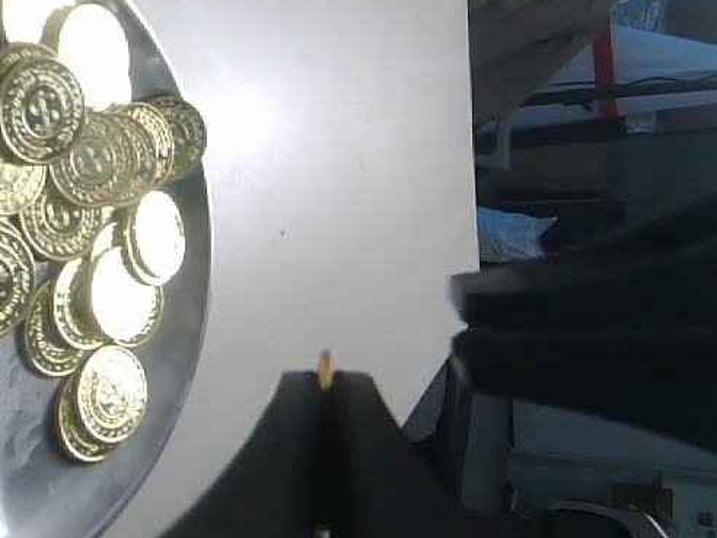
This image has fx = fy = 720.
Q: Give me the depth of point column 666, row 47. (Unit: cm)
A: Roughly 207.1 centimetres.
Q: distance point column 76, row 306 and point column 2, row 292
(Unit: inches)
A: My estimate is 1.2 inches.
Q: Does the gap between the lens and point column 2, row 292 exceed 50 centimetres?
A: No
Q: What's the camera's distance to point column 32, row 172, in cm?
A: Its depth is about 22.3 centimetres.
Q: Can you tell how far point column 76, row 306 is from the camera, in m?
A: The depth is 0.243 metres.
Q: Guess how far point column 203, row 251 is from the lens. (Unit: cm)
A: Roughly 29.9 centimetres from the viewpoint.
